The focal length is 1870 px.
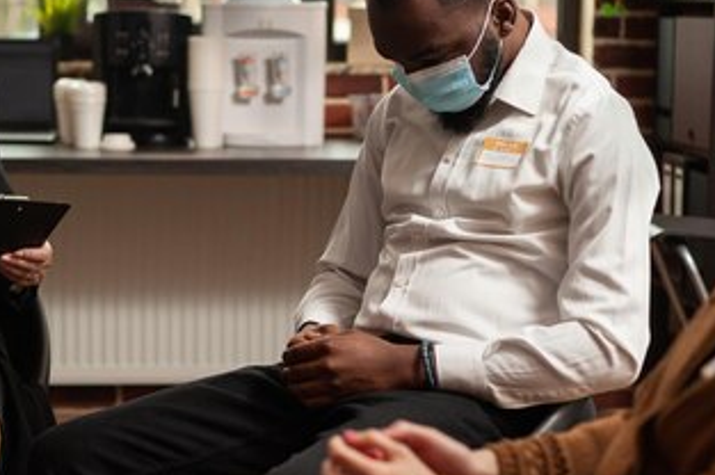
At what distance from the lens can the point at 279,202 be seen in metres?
4.68

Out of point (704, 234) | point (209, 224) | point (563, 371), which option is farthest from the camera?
point (209, 224)

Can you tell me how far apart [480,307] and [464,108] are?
27 centimetres

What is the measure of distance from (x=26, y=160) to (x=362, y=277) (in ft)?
4.97

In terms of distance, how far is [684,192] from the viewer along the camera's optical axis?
4506 mm

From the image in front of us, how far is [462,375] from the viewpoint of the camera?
239cm

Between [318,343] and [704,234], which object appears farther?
[704,234]

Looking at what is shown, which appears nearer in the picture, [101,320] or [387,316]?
[387,316]

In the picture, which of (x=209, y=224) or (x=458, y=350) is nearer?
(x=458, y=350)

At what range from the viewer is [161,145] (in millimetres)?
4366

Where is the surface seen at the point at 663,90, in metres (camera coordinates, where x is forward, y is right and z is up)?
(4.72, 0.76, 0.37)

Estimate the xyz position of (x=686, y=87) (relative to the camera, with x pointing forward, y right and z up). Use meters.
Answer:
(4.44, 0.77, 0.35)

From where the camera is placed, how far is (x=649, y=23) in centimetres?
482

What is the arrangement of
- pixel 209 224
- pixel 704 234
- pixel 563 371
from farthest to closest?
pixel 209 224, pixel 704 234, pixel 563 371

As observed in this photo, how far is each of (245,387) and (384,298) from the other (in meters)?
0.25

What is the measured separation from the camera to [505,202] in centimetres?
248

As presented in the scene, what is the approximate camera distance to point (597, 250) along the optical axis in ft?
7.79

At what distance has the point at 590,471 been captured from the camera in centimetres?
182

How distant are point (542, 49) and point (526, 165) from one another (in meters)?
0.18

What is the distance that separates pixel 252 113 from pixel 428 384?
6.65 feet

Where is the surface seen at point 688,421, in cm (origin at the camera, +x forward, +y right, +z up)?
(159, 28, -16)

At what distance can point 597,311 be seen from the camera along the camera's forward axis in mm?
2366

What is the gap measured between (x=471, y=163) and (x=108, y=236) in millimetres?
2249
